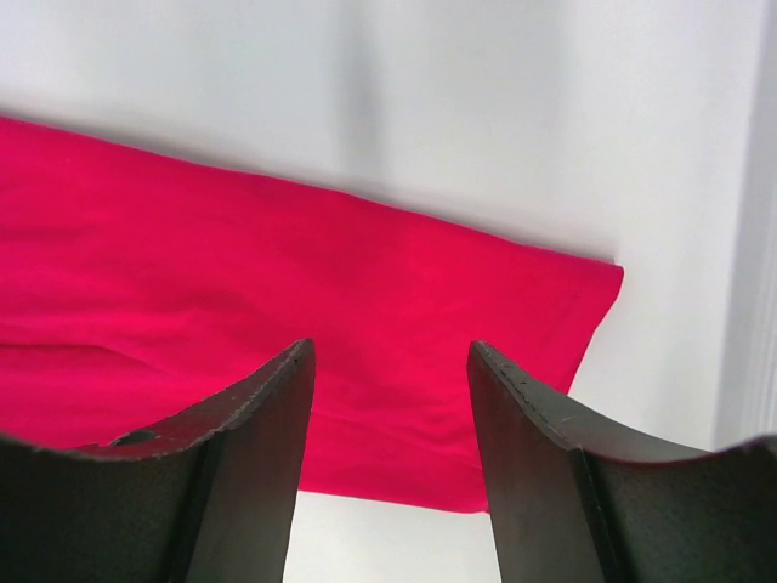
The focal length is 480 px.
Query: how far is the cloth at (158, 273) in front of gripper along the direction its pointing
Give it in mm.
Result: 105 mm.
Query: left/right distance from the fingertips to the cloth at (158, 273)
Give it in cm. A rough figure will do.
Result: Left 14 cm.
